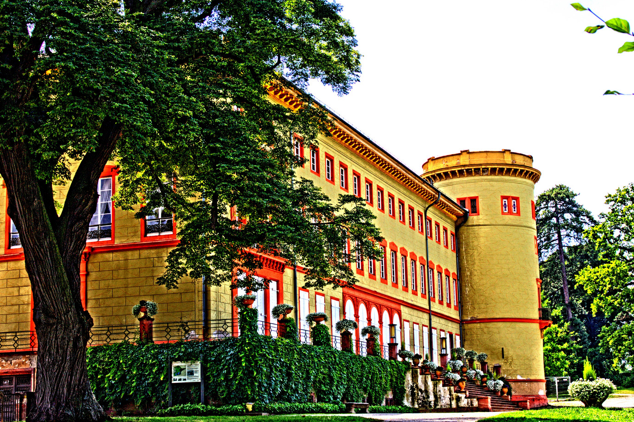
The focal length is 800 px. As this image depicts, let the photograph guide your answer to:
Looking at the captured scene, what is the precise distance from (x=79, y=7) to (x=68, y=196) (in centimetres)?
459

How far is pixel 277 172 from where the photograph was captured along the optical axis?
19488 millimetres

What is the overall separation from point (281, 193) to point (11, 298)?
13.3m

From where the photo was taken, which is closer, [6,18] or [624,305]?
[6,18]

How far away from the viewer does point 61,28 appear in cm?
1550

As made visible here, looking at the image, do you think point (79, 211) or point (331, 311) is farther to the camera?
point (331, 311)

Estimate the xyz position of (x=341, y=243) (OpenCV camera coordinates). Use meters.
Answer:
(0.67, 0.89, 21.78)

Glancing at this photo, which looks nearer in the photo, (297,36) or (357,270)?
(297,36)

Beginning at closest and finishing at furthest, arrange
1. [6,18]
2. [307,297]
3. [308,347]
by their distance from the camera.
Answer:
[6,18] → [308,347] → [307,297]

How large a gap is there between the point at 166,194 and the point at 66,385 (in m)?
6.80

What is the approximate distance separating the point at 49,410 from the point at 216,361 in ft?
21.6

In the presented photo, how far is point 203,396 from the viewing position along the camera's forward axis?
2276cm

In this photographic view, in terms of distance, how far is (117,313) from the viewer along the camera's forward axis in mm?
26426

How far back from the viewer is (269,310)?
29123mm

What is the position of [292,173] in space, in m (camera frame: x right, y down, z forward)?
(-0.67, -1.01, 21.51)

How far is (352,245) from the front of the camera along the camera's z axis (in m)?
37.1

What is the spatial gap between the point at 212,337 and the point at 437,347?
83.6 ft

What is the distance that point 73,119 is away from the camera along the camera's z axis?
1631 cm

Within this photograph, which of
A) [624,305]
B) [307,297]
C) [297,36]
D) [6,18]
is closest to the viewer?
[6,18]

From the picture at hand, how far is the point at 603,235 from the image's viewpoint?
169ft

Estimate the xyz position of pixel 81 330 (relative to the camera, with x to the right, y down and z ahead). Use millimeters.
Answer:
(-5334, 2703, 17918)

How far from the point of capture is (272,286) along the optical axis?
97.1 ft

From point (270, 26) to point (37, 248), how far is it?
293 inches
